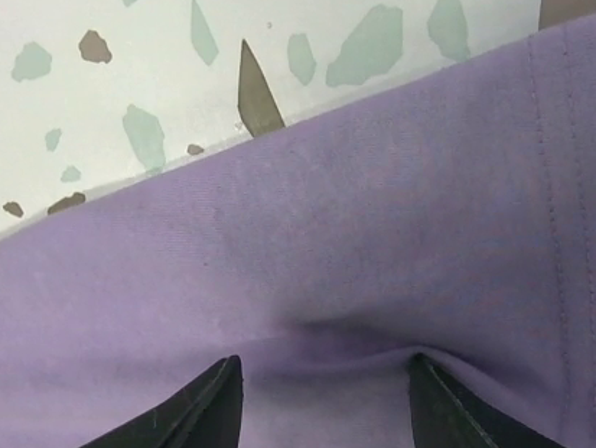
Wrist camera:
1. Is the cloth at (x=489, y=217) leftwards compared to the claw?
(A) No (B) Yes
(A)
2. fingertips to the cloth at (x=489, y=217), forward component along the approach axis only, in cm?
1.6 cm
